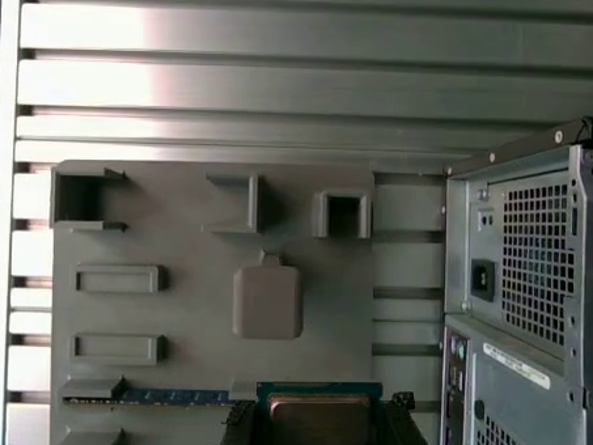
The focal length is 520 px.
(1) The blue-green memory stick at (172,395) is how far from the camera, in meters?
Solution: From the viewpoint of this photo, the blue-green memory stick at (172,395) is 0.344 m away.
(2) What's the z-distance of the tray at (185,356) from the camera, in meters?
Solution: From the lens, the tray at (185,356) is about 0.353 m away.
(3) From the camera, how far is pixel (384,338), in meters?
Solution: Seen from the camera, pixel (384,338) lies at a depth of 0.365 m.
(4) How far does the camera sit from pixel (592,412), in meters?
Solution: The distance from the camera to pixel (592,412) is 0.193 m.
(5) Tell me the distance from the viewpoint to pixel (280,59). Give it in meters.
Solution: From the viewpoint of this photo, pixel (280,59) is 0.365 m away.
